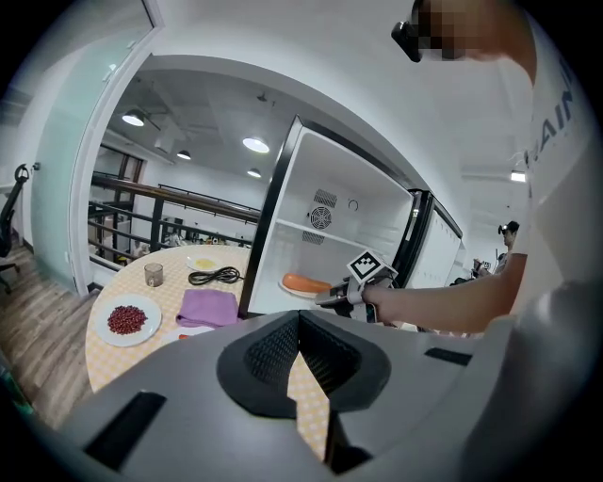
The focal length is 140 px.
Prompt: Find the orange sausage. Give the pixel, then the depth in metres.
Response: (303, 284), 0.411 m

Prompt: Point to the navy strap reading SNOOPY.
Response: I don't see a navy strap reading SNOOPY.

